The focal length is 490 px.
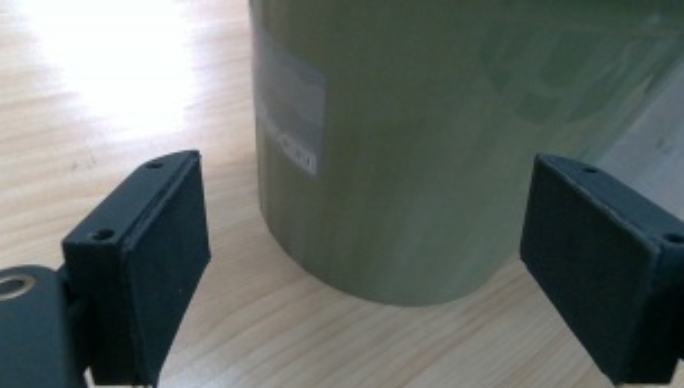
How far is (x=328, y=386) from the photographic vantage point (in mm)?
223

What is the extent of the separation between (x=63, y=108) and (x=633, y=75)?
32.4 cm

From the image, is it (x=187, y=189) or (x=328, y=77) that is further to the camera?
(x=328, y=77)

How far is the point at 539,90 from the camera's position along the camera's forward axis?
152 millimetres

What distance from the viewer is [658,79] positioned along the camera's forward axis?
0.172 metres

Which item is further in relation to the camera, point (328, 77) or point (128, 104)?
point (128, 104)

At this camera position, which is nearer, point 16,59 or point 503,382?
point 503,382

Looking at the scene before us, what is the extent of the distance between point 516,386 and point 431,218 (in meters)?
0.104

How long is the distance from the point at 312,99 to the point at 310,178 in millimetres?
42

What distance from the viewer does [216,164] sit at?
309 mm

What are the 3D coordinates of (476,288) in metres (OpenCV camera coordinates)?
(0.075, 0.053, 0.271)

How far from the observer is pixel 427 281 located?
242 mm

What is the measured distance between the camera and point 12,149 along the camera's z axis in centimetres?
28.8

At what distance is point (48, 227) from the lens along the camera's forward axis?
25.5 centimetres

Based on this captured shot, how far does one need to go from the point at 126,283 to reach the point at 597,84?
0.147m

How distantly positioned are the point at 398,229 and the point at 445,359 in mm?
79

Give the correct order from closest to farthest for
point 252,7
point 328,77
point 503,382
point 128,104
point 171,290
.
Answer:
point 171,290 → point 328,77 → point 252,7 → point 503,382 → point 128,104

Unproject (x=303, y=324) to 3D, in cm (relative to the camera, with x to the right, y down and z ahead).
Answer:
(-1.9, 6.5, 24.3)

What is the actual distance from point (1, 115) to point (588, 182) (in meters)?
0.343

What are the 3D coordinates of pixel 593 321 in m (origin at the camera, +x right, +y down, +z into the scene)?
(0.045, 0.023, 0.087)

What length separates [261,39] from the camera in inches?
7.52

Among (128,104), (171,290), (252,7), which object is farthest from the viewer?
(128,104)

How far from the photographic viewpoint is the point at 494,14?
132 millimetres
